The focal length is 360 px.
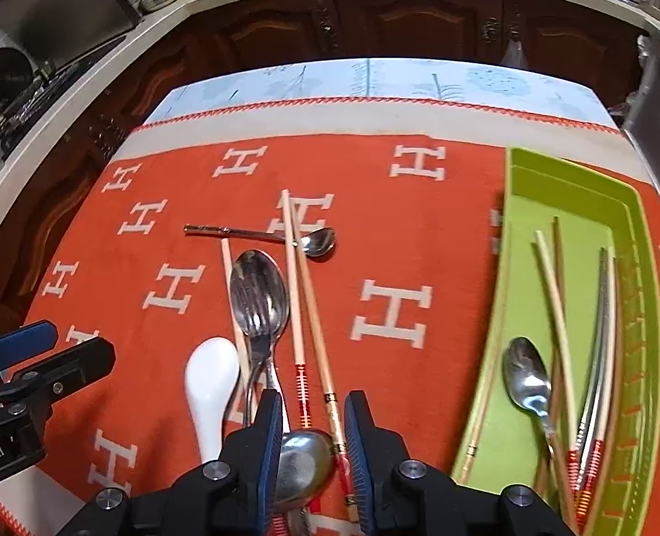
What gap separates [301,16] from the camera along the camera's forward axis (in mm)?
672

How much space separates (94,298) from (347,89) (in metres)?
0.37

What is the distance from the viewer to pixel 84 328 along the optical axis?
10.62 inches

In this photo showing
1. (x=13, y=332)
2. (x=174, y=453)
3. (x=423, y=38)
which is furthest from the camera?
(x=423, y=38)

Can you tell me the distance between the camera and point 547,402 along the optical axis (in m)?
0.17

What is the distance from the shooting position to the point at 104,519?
0.154ft

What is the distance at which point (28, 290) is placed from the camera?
399 mm

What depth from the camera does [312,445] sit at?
18.1 centimetres

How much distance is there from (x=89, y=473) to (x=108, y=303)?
0.15m

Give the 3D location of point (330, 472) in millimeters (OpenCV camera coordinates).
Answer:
(1, 114, 177)

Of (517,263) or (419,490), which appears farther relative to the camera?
(517,263)

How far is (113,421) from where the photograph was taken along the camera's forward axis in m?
0.21

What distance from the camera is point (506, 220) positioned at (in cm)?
19.9

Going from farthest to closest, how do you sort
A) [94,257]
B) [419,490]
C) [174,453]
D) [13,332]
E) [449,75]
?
[449,75] → [94,257] → [174,453] → [13,332] → [419,490]

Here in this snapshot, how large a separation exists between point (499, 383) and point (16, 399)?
0.24 meters

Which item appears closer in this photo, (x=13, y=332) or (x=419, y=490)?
(x=419, y=490)

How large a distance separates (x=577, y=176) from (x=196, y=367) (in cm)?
31.5

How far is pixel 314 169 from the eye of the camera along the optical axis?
0.32 meters

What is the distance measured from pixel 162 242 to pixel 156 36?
596 mm

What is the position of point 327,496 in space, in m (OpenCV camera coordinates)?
(0.000, 0.128, 0.171)

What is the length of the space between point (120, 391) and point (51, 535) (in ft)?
0.51

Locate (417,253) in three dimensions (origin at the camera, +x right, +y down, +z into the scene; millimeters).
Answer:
(62, -11, 251)

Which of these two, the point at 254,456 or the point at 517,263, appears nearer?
the point at 254,456
